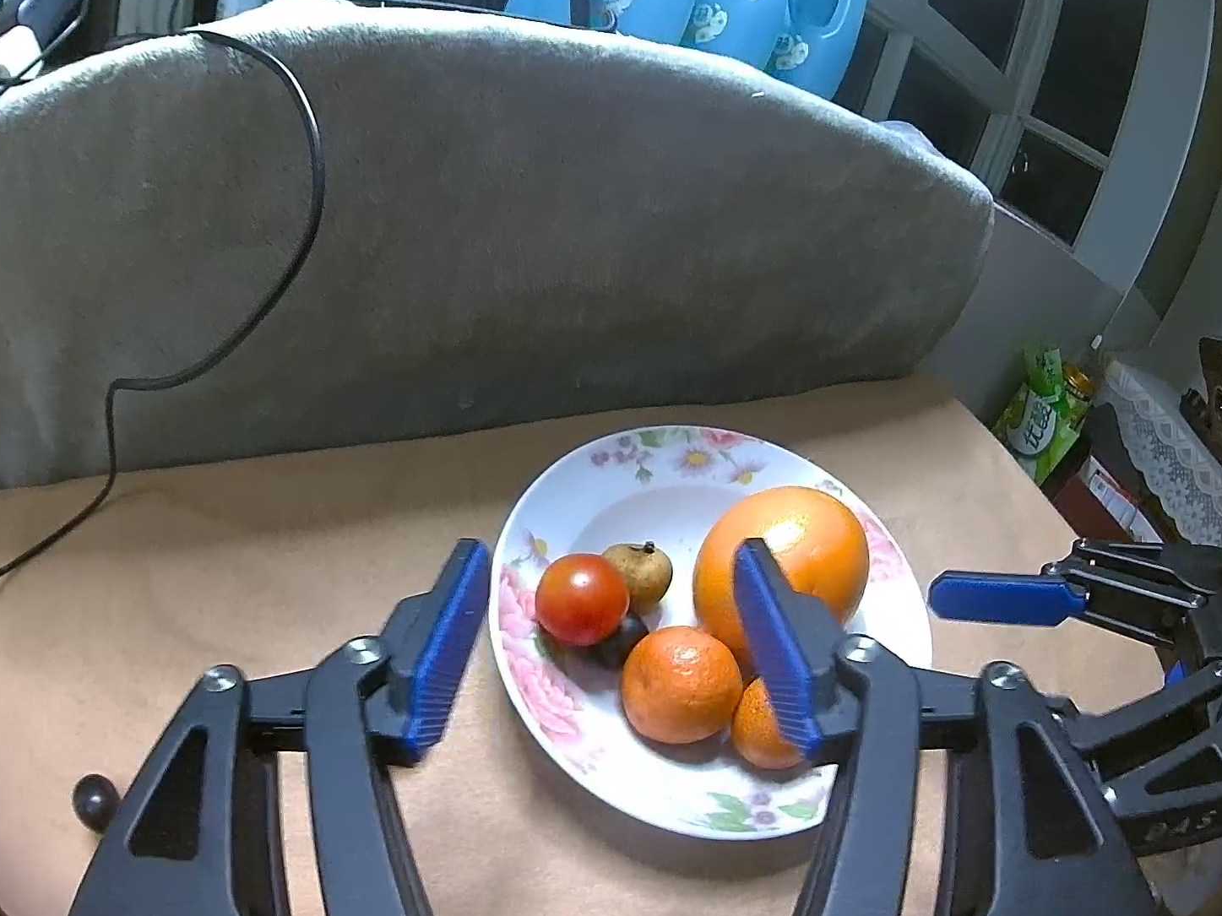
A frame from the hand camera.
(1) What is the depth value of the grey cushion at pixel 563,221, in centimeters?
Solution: 19.6 cm
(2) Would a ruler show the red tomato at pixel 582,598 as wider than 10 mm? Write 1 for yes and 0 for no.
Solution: 1
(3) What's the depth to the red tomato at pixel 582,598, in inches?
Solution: 6.0 in
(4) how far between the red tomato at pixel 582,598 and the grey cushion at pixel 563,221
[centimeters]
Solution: 14.0 cm
